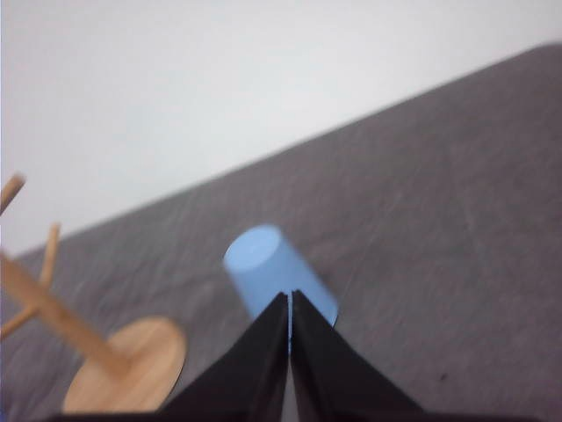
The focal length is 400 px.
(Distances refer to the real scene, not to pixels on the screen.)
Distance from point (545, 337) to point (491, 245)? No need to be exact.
Approximately 11 cm.
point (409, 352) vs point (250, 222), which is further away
Point (250, 222) sits farther back.
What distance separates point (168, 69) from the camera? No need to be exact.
Its depth is about 70 cm.
